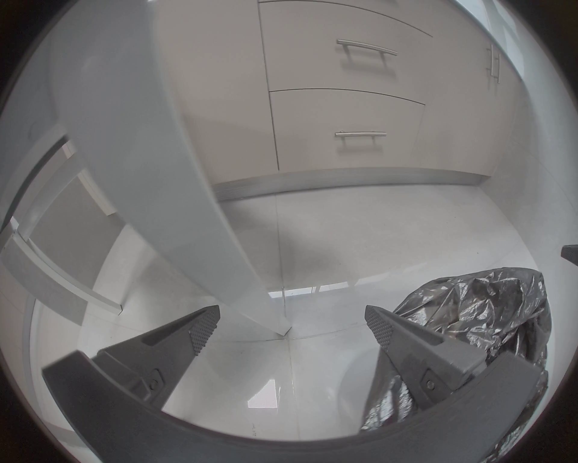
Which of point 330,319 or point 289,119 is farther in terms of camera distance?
point 289,119

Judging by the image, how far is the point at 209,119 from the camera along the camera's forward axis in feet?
1.003

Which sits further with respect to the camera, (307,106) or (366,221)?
(366,221)

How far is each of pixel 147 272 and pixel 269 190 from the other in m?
0.502

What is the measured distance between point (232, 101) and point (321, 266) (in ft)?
1.457

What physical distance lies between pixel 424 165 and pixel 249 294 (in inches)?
27.34

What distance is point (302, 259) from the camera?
14.97 inches

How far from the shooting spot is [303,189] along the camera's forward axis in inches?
22.55

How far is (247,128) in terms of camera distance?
13.37 inches

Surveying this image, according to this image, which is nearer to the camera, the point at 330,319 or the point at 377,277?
the point at 330,319

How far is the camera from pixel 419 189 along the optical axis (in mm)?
547

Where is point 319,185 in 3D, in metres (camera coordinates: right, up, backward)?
(0.112, 0.173, -0.565)

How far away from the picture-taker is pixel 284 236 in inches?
17.07

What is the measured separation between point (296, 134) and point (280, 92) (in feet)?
0.371

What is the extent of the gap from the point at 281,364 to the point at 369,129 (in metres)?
0.594

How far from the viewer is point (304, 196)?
0.547 m

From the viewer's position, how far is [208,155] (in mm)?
376

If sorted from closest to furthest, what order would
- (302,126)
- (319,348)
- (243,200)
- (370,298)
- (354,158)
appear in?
(319,348) → (370,298) → (302,126) → (354,158) → (243,200)

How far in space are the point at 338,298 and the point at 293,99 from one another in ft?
1.515

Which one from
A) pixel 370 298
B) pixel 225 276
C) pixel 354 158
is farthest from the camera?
pixel 354 158

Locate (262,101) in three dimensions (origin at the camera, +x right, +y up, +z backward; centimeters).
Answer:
(-6.2, 30.2, -29.4)

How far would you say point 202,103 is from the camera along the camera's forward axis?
272mm

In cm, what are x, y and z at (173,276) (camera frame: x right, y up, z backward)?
(-32.3, -12.4, -36.5)
